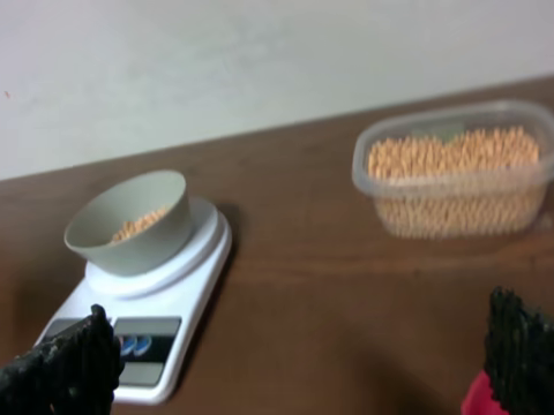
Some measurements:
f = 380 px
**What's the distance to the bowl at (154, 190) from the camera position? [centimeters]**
39.4cm

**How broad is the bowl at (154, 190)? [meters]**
0.097m

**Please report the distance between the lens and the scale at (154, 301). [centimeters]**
32.5cm

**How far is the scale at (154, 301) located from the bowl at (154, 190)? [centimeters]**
12.3cm

